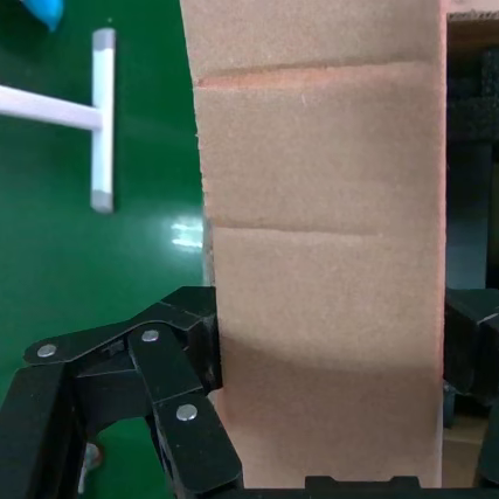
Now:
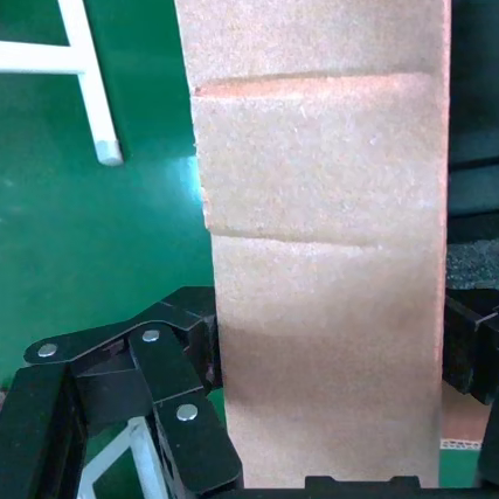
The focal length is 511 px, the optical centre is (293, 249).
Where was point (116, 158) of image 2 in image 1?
[107, 207]
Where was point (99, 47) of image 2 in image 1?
[118, 113]
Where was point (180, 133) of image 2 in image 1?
[168, 195]
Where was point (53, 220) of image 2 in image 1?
[33, 248]
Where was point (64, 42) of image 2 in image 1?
[88, 103]
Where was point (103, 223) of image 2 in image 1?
[79, 261]
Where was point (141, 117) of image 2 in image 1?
[139, 178]
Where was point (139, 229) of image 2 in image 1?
[111, 273]
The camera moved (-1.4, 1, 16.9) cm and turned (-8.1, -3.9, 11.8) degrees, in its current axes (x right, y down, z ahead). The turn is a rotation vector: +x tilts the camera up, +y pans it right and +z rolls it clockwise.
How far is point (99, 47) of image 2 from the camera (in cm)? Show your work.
Same point in image 1: (118, 113)
Lens distortion: small
Corrected for the turn = (118, 113) rotated by (8.1, 3.9, -11.8) degrees = (117, 74)
Parallax in y = 74 - 47 = 27 px
Pixels from centre = 74 - 249 = -175 px
Depth = (focal length × move down - pixels from centre × move ahead) / parallax = (511 × 1 - (-175) × 16.9) / 27 = (511 - (-2957.5)) / 27 = 3468.5 / 27 = 128.5 cm
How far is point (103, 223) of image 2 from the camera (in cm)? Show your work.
Same point in image 1: (79, 261)
Lens distortion: small
Corrected for the turn = (79, 261) rotated by (8.1, 3.9, -11.8) degrees = (118, 229)
Parallax in x = 118 - 103 = 15 px
Pixels from centre = 118 - 293 = -175 px
Depth = (focal length × move right - pixels from centre × move ahead) / parallax = (511 × (-1.4) - (-175) × 16.9) / 15 = (-715.4 - (-2957.5)) / 15 = 2242.1 / 15 = 149.5 cm
